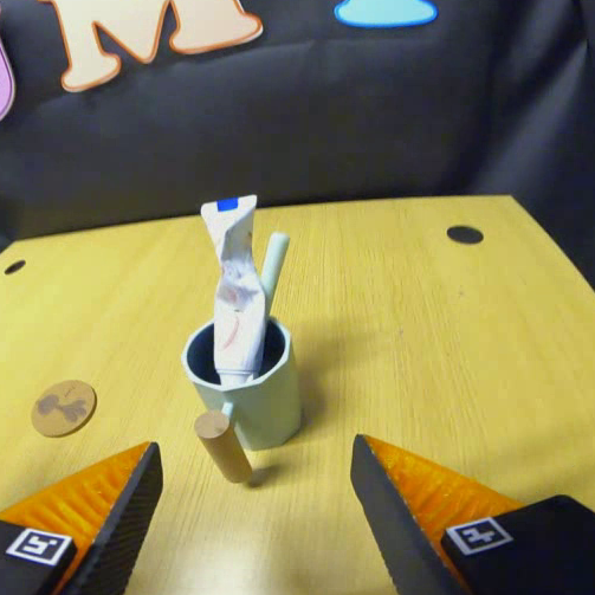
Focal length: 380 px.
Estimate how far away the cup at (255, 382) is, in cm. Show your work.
Actual size ≈ 7.0 cm
Opposite edges: (196, 389), (297, 378)
Size in pixels = √((297 - 196)² + (389 - 378)²) = 102 px
Depth = focal length × actual size / size in pixels = 380 × 7.0 / 102 = 26.1 cm
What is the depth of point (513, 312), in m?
0.349
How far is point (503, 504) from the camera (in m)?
0.076
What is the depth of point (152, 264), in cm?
60.7
